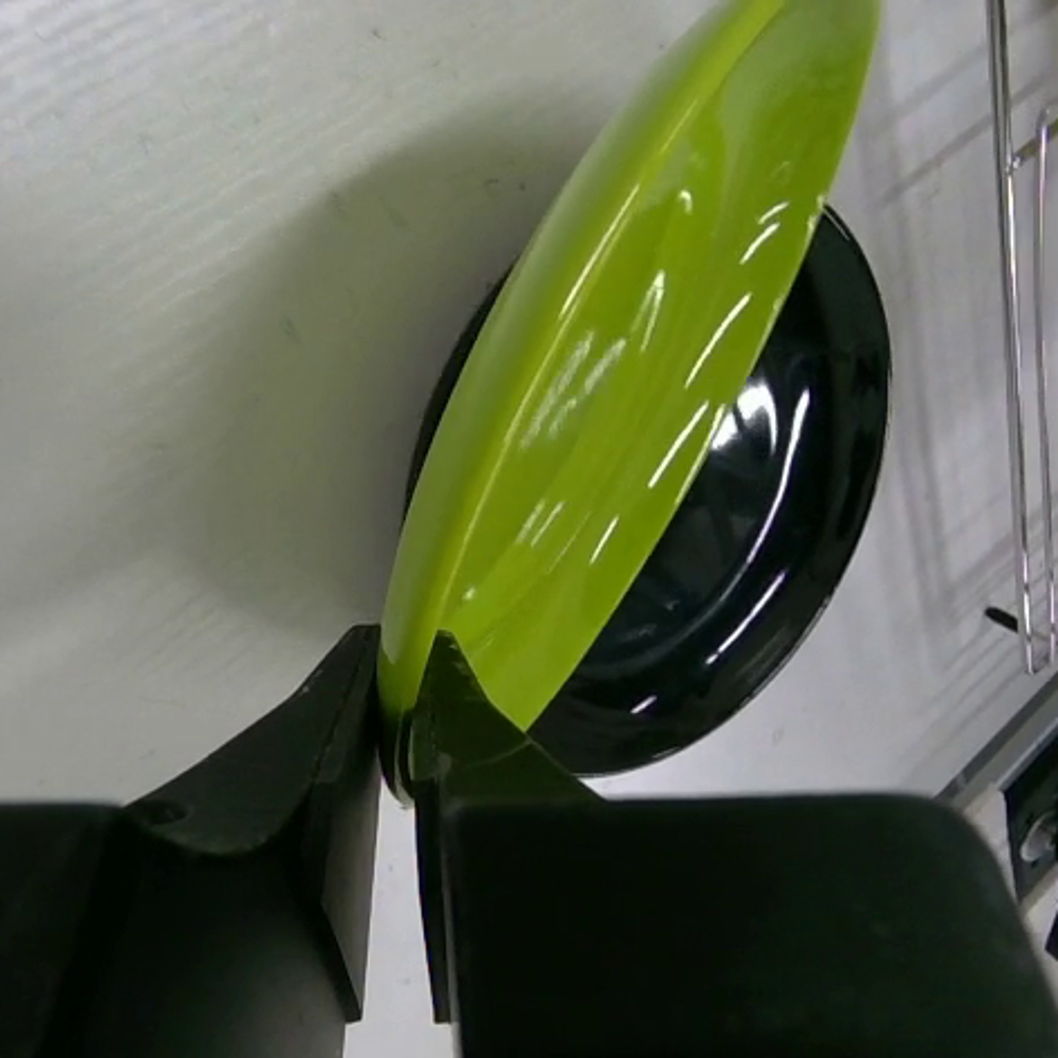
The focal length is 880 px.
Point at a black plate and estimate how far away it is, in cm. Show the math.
Position in the image: (760, 563)
Edge pixels: (620, 772), (882, 308)
Size in pixels = √((882 - 620)² + (772 - 308)²) = 533 px
Physical size ≈ 13.6 cm
Depth = focal length · physical size / size in pixels = 880 · 13.6 / 533 = 22.5 cm
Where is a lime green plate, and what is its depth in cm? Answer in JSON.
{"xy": [626, 382], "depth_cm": 18.4}
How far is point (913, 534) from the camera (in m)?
0.295
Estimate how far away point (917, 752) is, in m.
0.350
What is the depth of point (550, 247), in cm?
11.5
